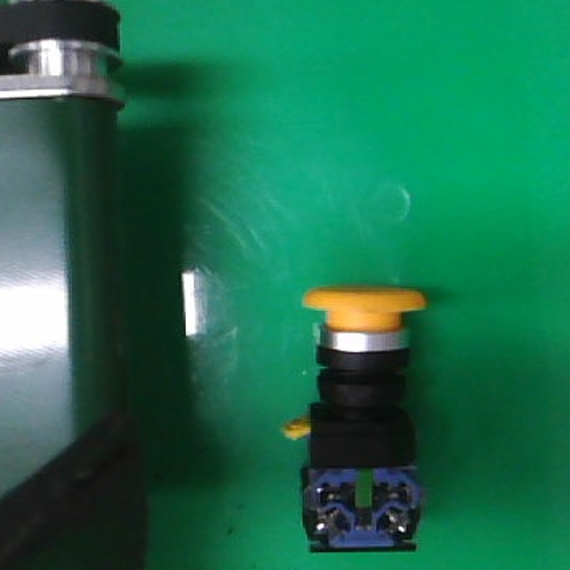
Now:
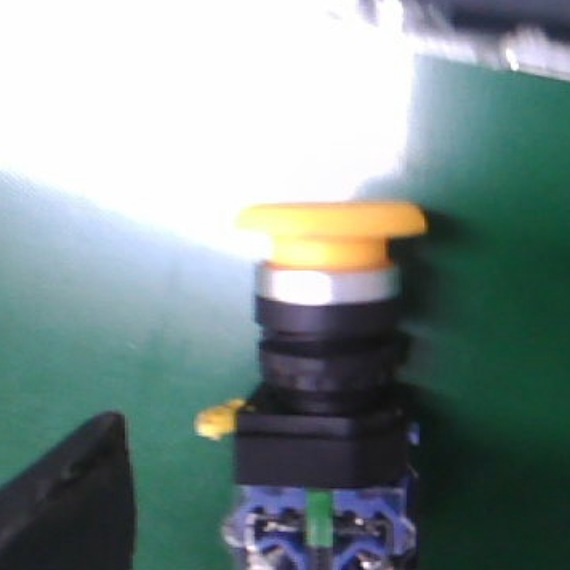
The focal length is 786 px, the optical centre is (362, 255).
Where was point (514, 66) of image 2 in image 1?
out of view
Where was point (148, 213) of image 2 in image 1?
out of view
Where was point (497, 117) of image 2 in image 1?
out of view
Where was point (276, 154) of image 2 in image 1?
out of view
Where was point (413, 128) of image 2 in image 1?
out of view
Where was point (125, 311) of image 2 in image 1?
out of view
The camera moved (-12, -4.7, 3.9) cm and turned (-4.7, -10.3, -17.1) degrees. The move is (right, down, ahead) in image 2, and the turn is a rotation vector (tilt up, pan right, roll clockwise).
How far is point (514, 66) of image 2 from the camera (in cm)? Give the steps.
In image 1: out of view, so can't triangulate
Depth ~ 17.5 cm
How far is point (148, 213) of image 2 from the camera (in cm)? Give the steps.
In image 1: out of view, so can't triangulate
Depth ~ 18.1 cm
